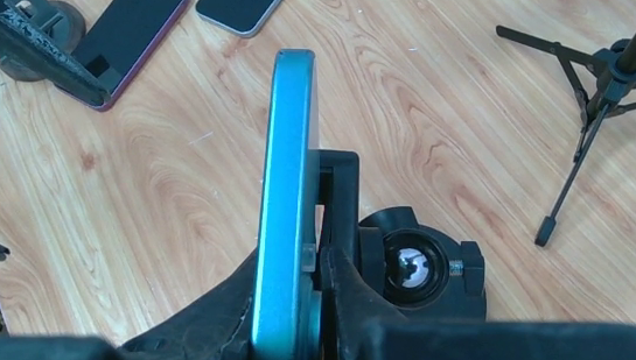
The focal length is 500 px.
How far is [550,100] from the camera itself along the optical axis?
40.4 cm

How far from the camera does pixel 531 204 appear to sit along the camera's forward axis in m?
0.38

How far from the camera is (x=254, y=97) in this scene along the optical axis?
1.461ft

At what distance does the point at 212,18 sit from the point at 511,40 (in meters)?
0.27

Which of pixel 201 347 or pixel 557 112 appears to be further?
pixel 557 112

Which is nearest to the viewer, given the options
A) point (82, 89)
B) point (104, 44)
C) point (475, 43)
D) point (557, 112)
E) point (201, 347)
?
point (201, 347)

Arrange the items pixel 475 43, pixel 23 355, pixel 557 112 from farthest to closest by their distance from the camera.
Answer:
pixel 475 43
pixel 557 112
pixel 23 355

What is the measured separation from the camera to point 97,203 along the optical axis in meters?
0.43

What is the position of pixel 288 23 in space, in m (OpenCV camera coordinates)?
(-0.027, -0.145, 0.469)

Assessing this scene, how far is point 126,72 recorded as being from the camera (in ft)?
1.53

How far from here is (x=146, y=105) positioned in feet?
1.50

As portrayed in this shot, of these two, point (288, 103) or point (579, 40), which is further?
point (579, 40)

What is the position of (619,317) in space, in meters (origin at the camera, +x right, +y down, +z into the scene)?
(0.207, 0.095, 0.338)

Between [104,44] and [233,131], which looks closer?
[233,131]

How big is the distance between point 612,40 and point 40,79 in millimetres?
521

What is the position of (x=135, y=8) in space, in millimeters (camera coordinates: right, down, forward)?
(-178, -167, 492)

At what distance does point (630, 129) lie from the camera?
0.39 meters

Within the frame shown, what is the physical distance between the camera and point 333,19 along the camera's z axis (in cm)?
46.4

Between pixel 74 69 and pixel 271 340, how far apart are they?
0.450 ft

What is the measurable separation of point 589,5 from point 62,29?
1.589 feet

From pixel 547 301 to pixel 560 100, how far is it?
163 mm

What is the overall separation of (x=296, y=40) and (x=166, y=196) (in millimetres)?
182

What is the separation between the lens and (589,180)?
14.79 inches
